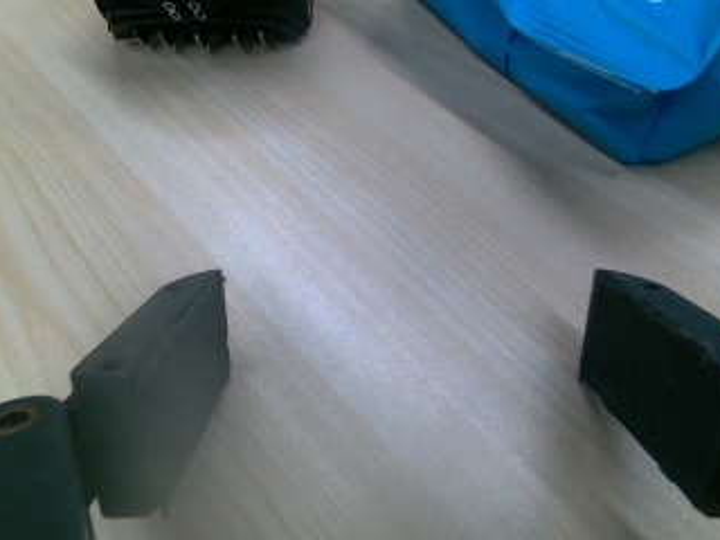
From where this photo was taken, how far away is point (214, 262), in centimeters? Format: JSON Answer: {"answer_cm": 11.8}
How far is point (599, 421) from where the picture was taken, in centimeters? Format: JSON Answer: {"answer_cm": 9.8}
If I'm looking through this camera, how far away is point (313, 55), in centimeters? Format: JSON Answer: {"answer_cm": 15.5}
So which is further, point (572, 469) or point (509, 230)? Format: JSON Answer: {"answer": "point (509, 230)"}
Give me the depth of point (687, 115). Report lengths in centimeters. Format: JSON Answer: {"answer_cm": 11.2}
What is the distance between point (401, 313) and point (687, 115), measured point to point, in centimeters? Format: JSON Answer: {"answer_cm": 8.1}
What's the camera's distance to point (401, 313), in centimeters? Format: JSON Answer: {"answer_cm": 11.1}
